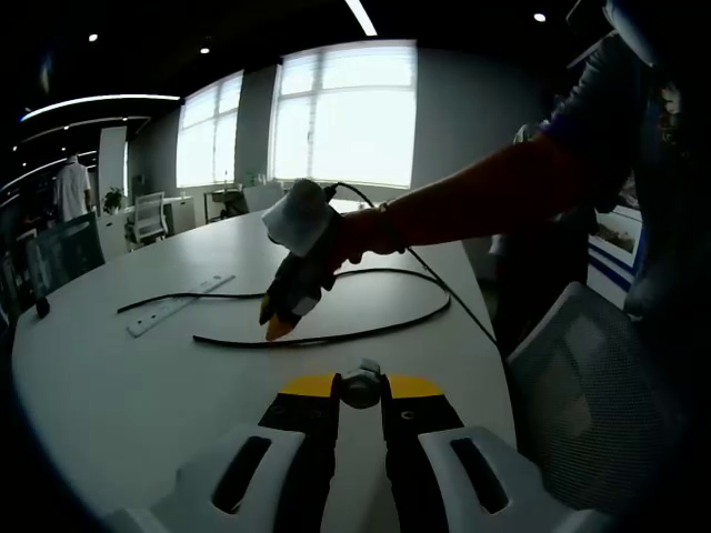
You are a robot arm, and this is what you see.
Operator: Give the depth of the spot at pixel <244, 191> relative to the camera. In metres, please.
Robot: The camera is 1.389m from the spot at pixel <244, 191>.
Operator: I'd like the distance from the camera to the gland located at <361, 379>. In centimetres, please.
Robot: Maybe 11.2cm.
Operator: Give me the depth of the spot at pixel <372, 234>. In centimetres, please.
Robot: Approximately 26.2cm.
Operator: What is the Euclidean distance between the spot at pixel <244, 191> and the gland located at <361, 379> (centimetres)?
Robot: Somewhere around 160.1cm.
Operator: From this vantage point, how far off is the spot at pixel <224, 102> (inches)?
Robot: I'd estimate 106.6in.
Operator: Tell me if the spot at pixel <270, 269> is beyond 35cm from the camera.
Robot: Yes.
